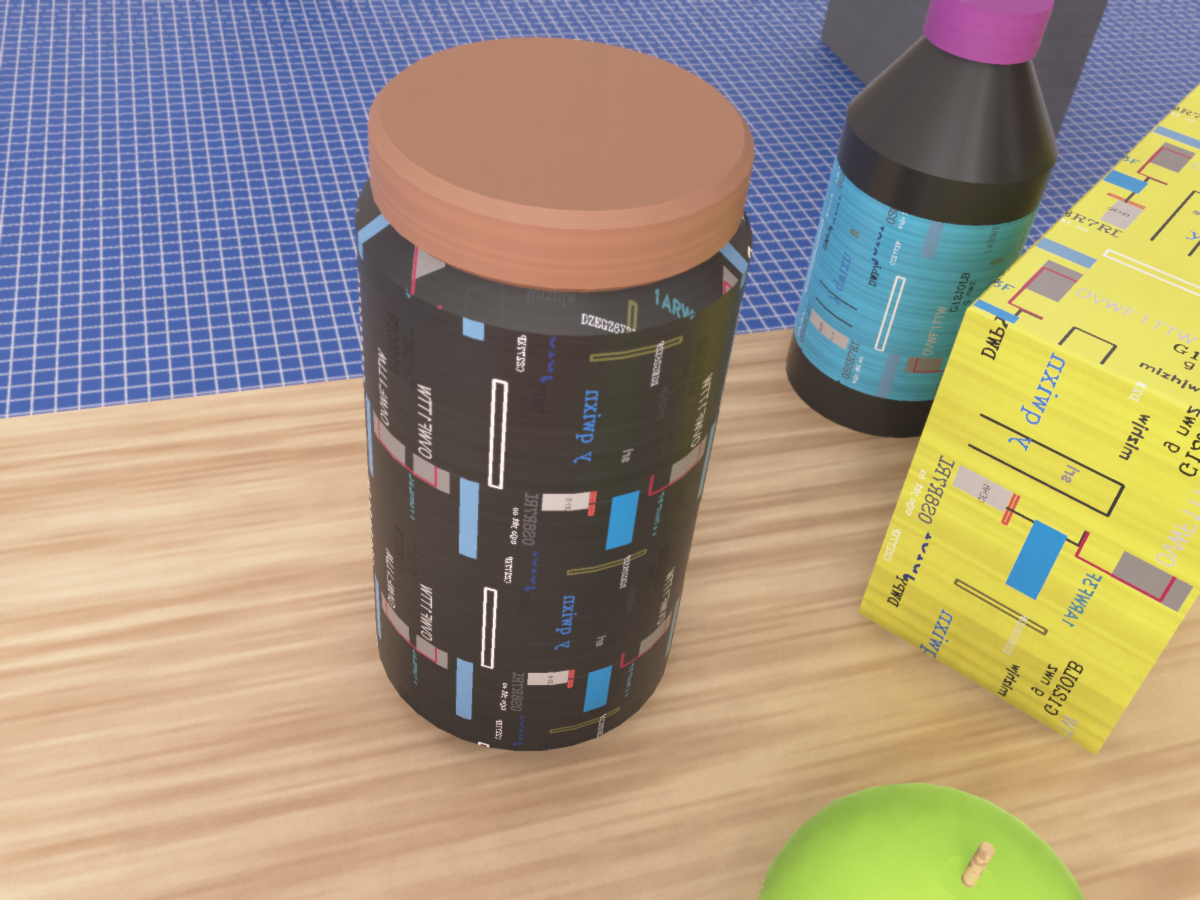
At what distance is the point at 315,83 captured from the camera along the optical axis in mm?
1870

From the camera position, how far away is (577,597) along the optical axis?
238mm

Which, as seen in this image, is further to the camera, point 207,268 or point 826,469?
point 207,268

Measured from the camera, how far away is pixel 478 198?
0.606 feet

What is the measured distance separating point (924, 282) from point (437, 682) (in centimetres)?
17.4

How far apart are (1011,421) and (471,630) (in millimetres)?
123

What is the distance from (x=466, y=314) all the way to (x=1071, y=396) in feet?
0.425

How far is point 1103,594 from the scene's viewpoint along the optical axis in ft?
0.874

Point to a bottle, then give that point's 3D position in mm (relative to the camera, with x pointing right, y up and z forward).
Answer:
(922, 213), at (86, 63, 323)

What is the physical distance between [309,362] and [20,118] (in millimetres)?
704

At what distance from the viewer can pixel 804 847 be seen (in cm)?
21.6

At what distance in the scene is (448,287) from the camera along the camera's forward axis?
196 mm

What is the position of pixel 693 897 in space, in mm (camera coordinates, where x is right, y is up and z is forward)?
(20, -94, 255)

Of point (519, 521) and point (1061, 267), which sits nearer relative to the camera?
point (519, 521)

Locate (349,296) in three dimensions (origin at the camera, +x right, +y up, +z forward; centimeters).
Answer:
(-30.4, 18.6, 146.7)

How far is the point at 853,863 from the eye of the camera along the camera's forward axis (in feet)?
0.675

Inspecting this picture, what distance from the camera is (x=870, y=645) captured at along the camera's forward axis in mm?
311

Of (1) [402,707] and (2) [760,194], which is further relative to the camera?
(2) [760,194]
